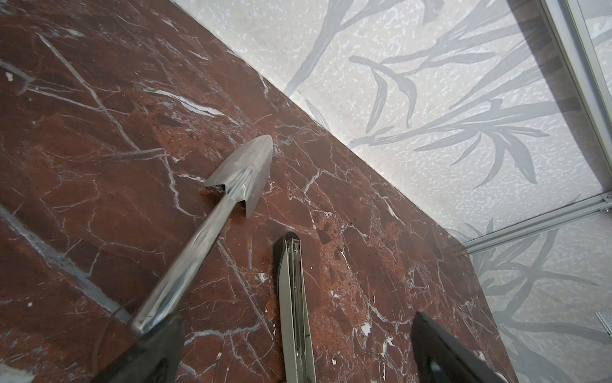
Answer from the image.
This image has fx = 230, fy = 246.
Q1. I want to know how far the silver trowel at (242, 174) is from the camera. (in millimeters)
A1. about 272 mm

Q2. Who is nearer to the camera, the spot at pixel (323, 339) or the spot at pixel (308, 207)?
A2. the spot at pixel (323, 339)

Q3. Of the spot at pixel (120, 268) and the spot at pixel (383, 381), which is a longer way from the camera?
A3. the spot at pixel (383, 381)

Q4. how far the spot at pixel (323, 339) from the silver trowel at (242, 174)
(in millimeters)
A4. about 205 mm

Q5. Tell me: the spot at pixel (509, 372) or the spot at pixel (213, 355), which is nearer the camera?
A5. the spot at pixel (213, 355)

